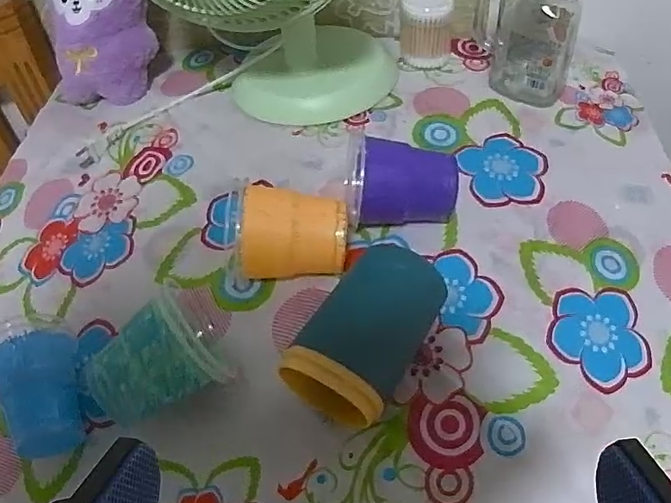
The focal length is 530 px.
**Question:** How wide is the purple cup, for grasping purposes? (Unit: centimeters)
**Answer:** Looks like 7.6 cm.

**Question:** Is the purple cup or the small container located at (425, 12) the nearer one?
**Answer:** The purple cup is closer.

